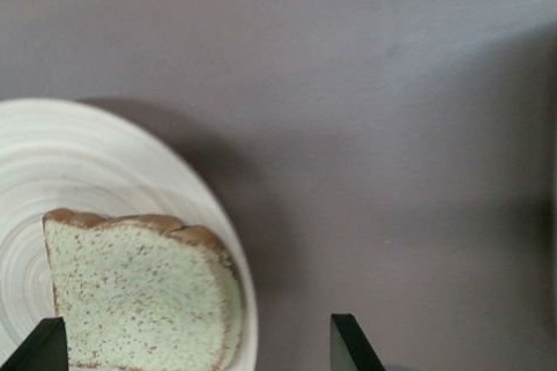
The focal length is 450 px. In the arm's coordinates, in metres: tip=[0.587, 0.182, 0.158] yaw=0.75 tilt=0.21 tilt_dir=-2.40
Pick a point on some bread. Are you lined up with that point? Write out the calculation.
Bread: at (143, 294)
Where the gripper would land: (256, 221)
Error right in the picture ≈ -0.069 m
Error up in the picture ≈ -0.041 m
Picture right, in the arm's axes = (cos(yaw), sin(yaw)) = (cos(0.75), sin(0.75)) = (0.732, 0.682)
Picture up, in the arm's axes = (-sin(yaw), cos(yaw)) = (-0.682, 0.732)
Move = error right × picture right + error up × picture up = -0.069 × (0.732, 0.682) + (-0.041) × (-0.682, 0.732) = (-0.023, -0.077) m
Goal = tip + move = (0.587, 0.182) + (-0.023, -0.077) = (0.564, 0.105) m
Distance to move = √((-0.023)² + (-0.077)²) = 0.080 m
Lined up (within 0.02 m)? 0.080 ≥ 0.02, so no
